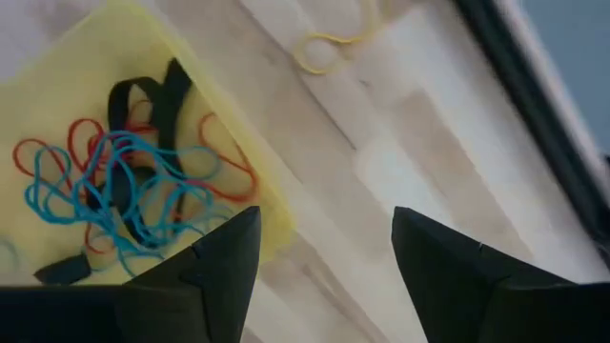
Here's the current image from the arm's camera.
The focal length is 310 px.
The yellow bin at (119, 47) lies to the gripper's left.
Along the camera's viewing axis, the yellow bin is 24.5 centimeters out.
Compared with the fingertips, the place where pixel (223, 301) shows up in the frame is lower.
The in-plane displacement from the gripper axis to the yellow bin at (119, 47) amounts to 15.7 centimeters to the left and 6.2 centimeters up.
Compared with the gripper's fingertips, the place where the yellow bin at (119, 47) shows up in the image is higher.
